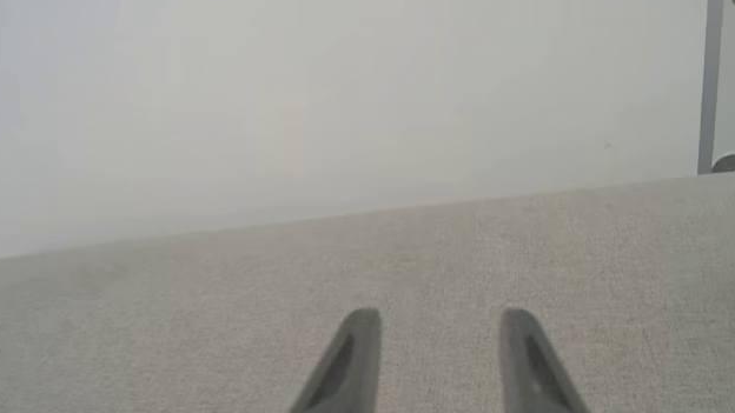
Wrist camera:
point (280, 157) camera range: 72.8 centimeters
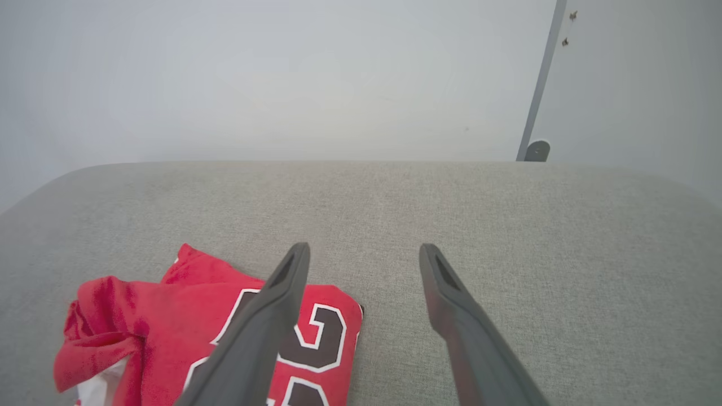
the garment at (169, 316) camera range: 18.7 centimeters
